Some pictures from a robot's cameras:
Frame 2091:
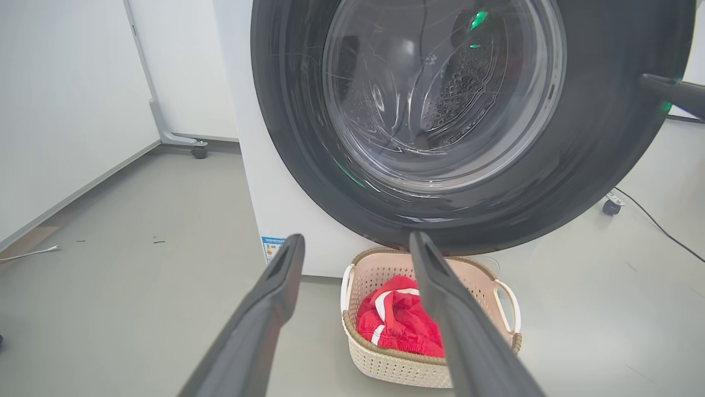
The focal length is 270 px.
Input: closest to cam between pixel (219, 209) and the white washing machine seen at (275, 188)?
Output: Closer: the white washing machine seen at (275, 188)
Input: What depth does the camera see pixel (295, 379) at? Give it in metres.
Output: That's 0.457 m.
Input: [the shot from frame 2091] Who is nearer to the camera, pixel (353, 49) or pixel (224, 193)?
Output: That would be pixel (353, 49).
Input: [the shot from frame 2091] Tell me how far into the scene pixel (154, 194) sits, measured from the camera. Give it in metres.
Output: The camera is 0.867 m from pixel (154, 194).
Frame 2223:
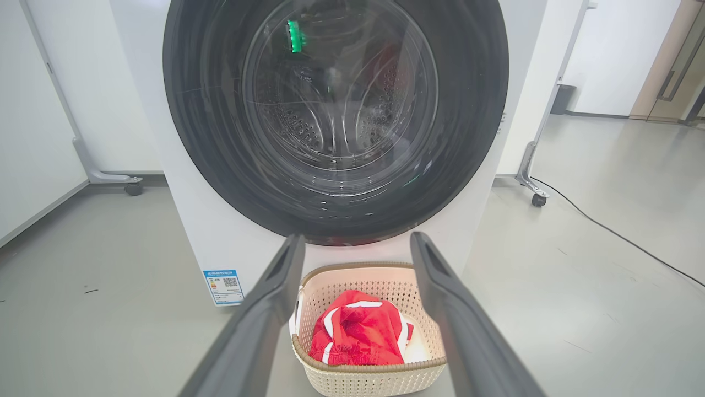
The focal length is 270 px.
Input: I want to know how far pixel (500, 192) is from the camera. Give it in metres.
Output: Around 1.176 m.
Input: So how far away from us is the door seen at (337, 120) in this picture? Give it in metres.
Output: Maybe 0.453 m.
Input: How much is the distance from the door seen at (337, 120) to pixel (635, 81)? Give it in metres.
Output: It comes to 3.869 m.
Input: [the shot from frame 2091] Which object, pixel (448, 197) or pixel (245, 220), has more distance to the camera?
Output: Pixel (245, 220) is further away.
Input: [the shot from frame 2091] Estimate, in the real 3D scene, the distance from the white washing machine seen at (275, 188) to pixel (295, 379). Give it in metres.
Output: About 0.331 m, straight-line.
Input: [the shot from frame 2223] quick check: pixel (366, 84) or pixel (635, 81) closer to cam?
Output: Pixel (366, 84) is closest.
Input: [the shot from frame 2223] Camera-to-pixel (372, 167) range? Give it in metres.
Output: I'd say 0.488 m.
